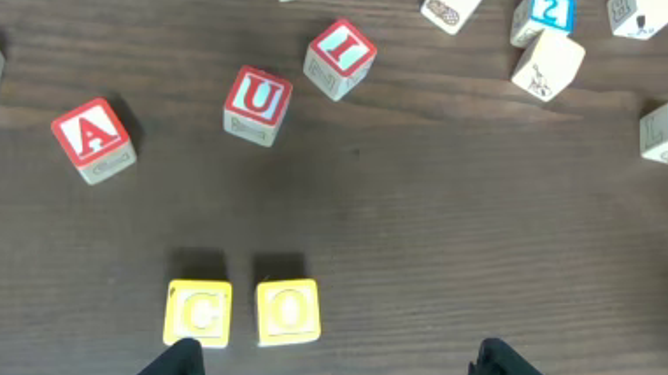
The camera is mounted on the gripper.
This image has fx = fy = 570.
How far does the camera sit from point <128, 332>? Around 29.2 centimetres.
I want to know how far point <465, 211> is from point <348, 111>. approx 9.5 centimetres
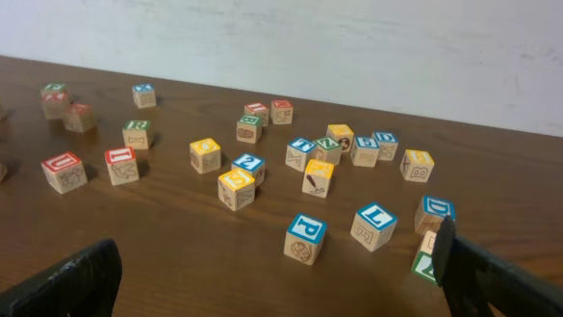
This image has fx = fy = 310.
How far does the camera sit from point <99, 107>? Around 51.1 centimetres.
I want to know how far point <375, 64> is from point <99, 107>. approx 48.5 centimetres
